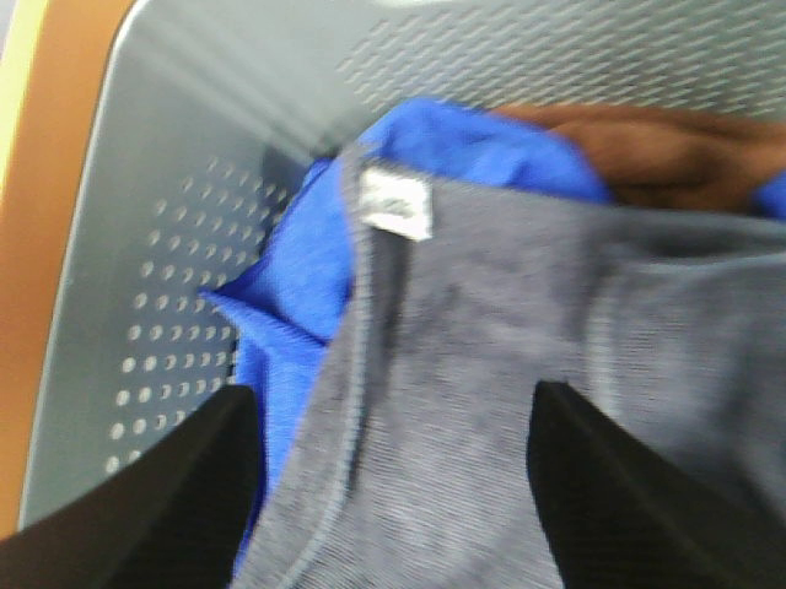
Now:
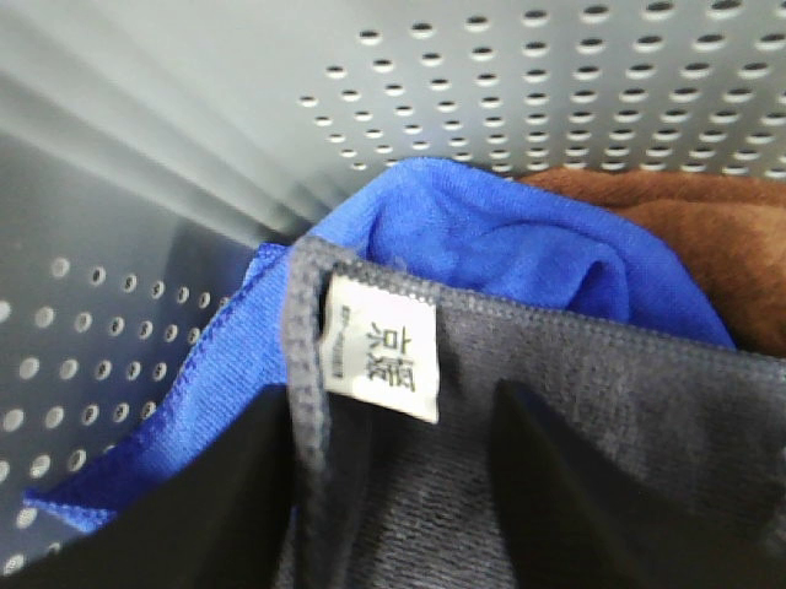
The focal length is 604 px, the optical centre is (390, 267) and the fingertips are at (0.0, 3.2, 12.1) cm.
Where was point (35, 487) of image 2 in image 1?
[204, 288]
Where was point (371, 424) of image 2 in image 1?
[394, 246]
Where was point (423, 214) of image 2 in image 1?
[420, 134]
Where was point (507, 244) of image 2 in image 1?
[473, 152]
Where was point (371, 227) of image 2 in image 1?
[387, 142]
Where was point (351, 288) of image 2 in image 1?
[376, 175]
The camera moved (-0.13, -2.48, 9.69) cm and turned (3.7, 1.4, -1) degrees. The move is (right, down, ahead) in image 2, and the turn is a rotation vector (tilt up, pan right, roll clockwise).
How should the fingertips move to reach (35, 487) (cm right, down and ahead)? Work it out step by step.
In image 1: (204, 288)
Lens distortion: small
Corrected for the turn = (204, 288) rotated by (-3.7, -1.4, 1) degrees = (186, 324)
Shift in y = 324 − 487 = -163 px
Pixels from centre = 324 − 267 = 57 px
Depth = (focal length × move down − pixels from centre × move ahead) ÷ shift = (604 × (-2.48) − 57 × 9.69) ÷ (-163) = (-1497.92 − 552.33) ÷ (-163) = -2050.25 ÷ (-163) = 12.6 cm
Right of the camera = (x − centre x) × depth ÷ focal length = (35 − 390) × 12.6 ÷ 604 = -7.4 cm
Down from the camera = (y − centre y) × depth ÷ focal length = (487 − 267) × 12.6 ÷ 604 = 4.6 cm
From the fingertips = (right, down, depth) − fingertips = (-7.4, 4.6, 12.6) − (0.0, 3.2, 12.1) = (-7.4, 1.4, 0.5) cm
Is that point where the fingertips would close? no
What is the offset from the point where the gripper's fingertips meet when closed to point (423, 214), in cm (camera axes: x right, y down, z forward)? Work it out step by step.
In image 1: (420, 134)
Lens distortion: small
Corrected for the turn = (420, 134) rotated by (-3.7, -1.4, 1) degrees = (407, 175)
Shift in y = 175 − 214 = -39 px
Pixels from centre = 175 − 267 = -92 px
Depth = (focal length × move down − pixels from centre × move ahead) ÷ shift = (604 × (-2.48) − (-92) × 9.69) ÷ (-39) = (-1497.92 − (-891.48)) ÷ (-39) = -606.44 ÷ (-39) = 15.5 cm
Right of the camera = (x − centre x) × depth ÷ focal length = (423 − 390) × 15.5 ÷ 604 = 0.8 cm
Down from the camera = (y − centre y) × depth ÷ focal length = (214 − 267) × 15.5 ÷ 604 = -1.4 cm
From the fingertips = (right, down, depth) − fingertips = (0.8, -1.4, 15.5) − (0.0, 3.2, 12.1) = (0.8, -4.6, 3.4) cm
Is that point where the fingertips would close? no
